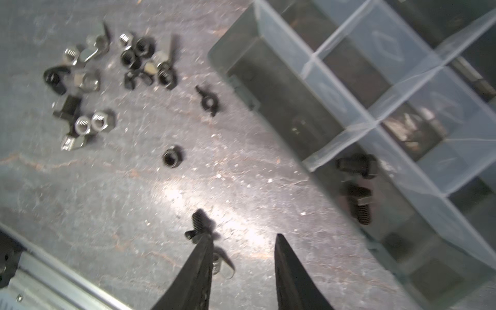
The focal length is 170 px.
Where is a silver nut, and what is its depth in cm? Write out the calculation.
Location: (102, 119)
Edges: (103, 111), (103, 131)
Size in the image = 131 - 111 = 20 px
Physical size: about 2.6 cm
Distance from the camera = focal length * physical size / size in the image = 170 * 2.6 / 20 = 22.1 cm
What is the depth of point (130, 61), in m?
0.23
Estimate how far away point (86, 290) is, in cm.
25.4
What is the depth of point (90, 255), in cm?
25.1
